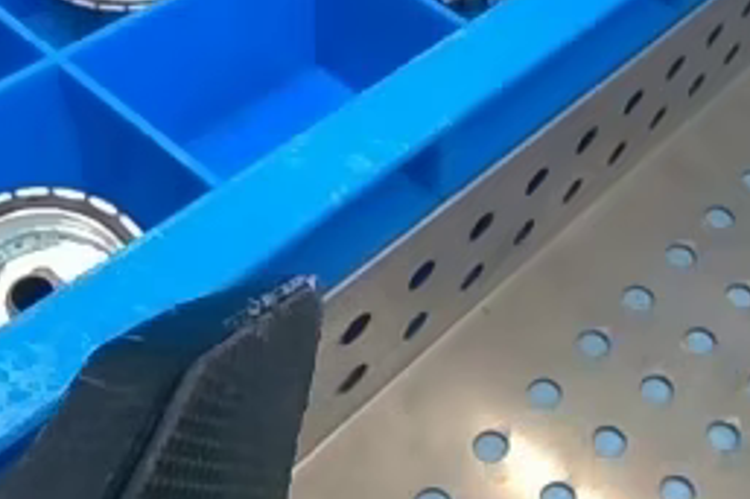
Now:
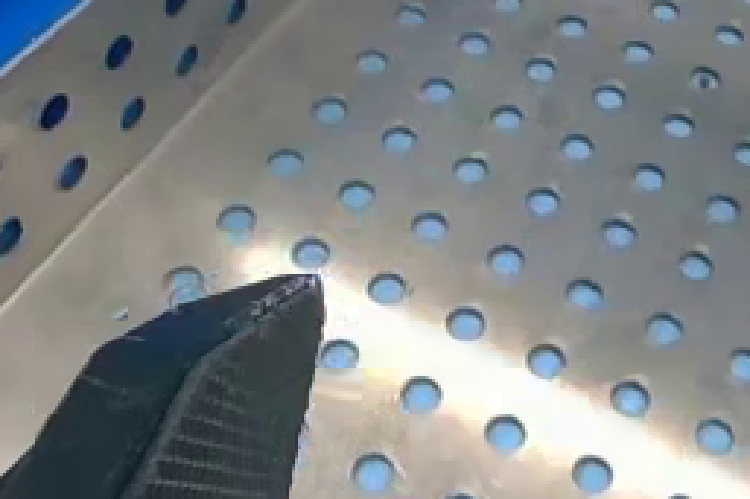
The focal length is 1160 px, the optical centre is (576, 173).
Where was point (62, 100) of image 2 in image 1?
[366, 317]
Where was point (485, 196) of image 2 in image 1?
[736, 469]
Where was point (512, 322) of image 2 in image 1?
out of view
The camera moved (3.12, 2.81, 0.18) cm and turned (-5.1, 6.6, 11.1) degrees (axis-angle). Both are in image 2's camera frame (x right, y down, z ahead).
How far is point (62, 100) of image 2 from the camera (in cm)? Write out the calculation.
In image 1: (366, 317)
Lens distortion: small
Without the rotation = (366, 317) rotated by (5.1, -6.6, -11.1) degrees = (250, 267)
Parallax in x = 250 - 62 = 188 px
Pixels from centre = 250 - 576 = -326 px
Depth = (focal length * move right - pixels from centre * move ahead) / parallax = (1160 * 3.12 - (-326) * 0.18) / 188 = (3619.2 - (-58.68)) / 188 = 3677.88 / 188 = 19.6 cm
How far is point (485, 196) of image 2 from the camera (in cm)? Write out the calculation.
In image 1: (736, 469)
Lens distortion: small
Without the rotation = (736, 469) rotated by (5.1, -6.6, -11.1) degrees = (643, 337)
Parallax in x = 643 - 485 = 158 px
Pixels from centre = 643 - 576 = 67 px
Depth = (focal length * move right - pixels from centre * move ahead) / parallax = (1160 * 3.12 - 67 * 0.18) / 158 = (3619.2 - 12.06) / 158 = 3607.14 / 158 = 22.8 cm
